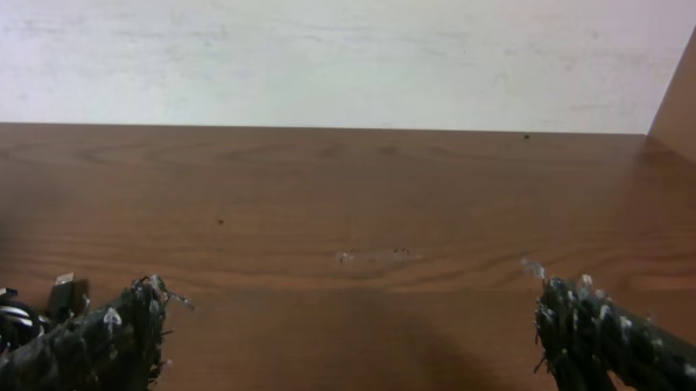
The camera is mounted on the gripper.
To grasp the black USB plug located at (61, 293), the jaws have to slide left.
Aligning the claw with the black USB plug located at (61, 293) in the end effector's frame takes 8.5 in left and 5.1 in down.
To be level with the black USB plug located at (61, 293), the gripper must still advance 6.0 in.
